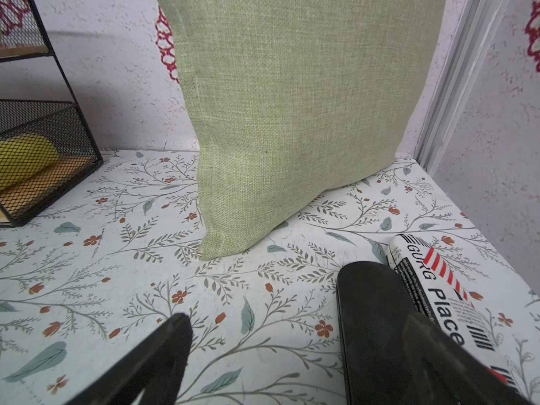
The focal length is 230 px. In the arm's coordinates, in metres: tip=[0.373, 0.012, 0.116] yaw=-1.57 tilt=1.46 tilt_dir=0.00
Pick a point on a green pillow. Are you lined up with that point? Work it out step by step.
Green pillow: pixel (292, 122)
Spot straight below the gripper: below the image
Error right in the image ~ -0.008 m
Error up in the image ~ 0.150 m
Image right, in the arm's axes = (cos(yaw), sin(yaw)) = (cos(-1.57), sin(-1.57)) = (0.001, -1.000)
Image up, in the arm's axes = (-sin(yaw), cos(yaw)) = (1.000, 0.001)
Move = error right * image right + error up * image up = -0.008 * (0.001, -1.000) + 0.150 * (1.000, 0.001) = (0.150, 0.008) m
Target = tip + move = (0.373, 0.012) + (0.150, 0.008) = (0.523, 0.020) m
Distance to move = sqrt(0.150**2 + 0.008**2) = 0.150 m
Lined up (within 0.02 m)? 0.150 >= 0.02, so no
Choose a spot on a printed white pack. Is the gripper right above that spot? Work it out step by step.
Printed white pack: pixel (439, 291)
Spot straight below the gripper: below the image
Error right in the image ~ 0.125 m
Error up in the image ~ 0.074 m
Image right, in the arm's axes = (cos(yaw), sin(yaw)) = (cos(-1.57), sin(-1.57)) = (0.001, -1.000)
Image up, in the arm's axes = (-sin(yaw), cos(yaw)) = (1.000, 0.001)
Move = error right * image right + error up * image up = 0.125 * (0.001, -1.000) + 0.074 * (1.000, 0.001) = (0.074, -0.125) m
Target = tip + move = (0.373, 0.012) + (0.074, -0.125) = (0.447, -0.113) m
Distance to move = sqrt(0.074**2 + (-0.125)**2) = 0.145 m
Lined up (within 0.02 m)? 0.145 >= 0.02, so no
